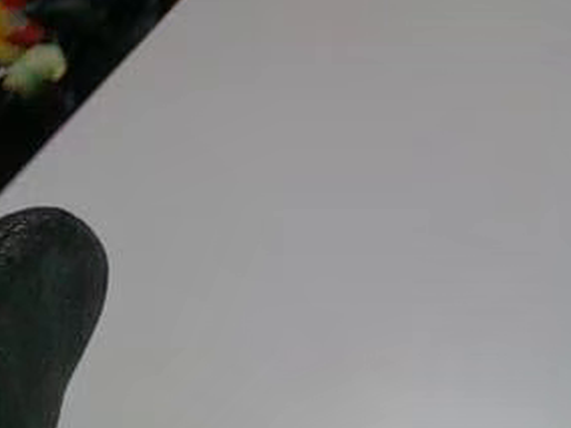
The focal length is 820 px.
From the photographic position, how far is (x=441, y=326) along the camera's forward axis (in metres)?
0.314

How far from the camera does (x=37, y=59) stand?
1247mm

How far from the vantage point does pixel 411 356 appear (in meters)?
0.302

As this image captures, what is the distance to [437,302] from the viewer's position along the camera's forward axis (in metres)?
0.327

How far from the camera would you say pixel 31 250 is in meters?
0.086

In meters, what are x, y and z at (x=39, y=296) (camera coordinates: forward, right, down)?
(0.084, -0.025, 0.008)

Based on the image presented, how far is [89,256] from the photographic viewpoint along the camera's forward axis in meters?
0.102

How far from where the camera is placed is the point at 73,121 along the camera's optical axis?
54.1 cm

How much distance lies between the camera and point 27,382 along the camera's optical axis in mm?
79

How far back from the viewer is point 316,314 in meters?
0.330
